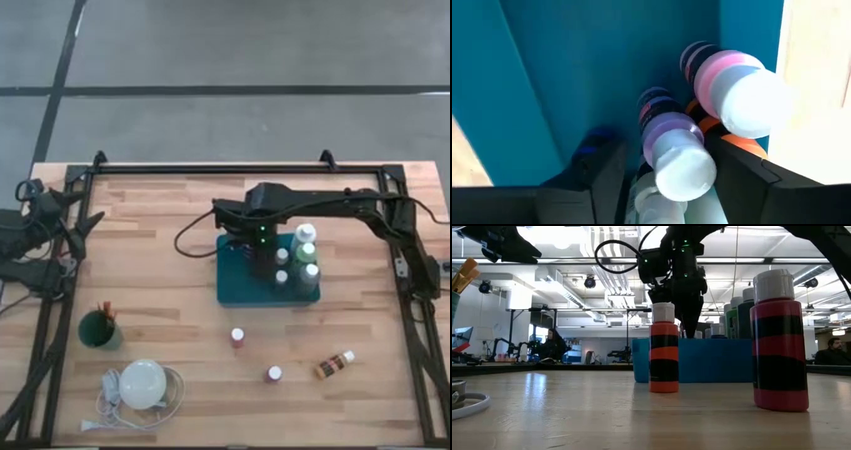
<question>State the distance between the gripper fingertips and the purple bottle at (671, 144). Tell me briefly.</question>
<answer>Around 0.028 meters, I'd say.</answer>
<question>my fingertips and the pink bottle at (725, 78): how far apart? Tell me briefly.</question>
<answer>The pink bottle at (725, 78) is 0.045 meters away.</answer>
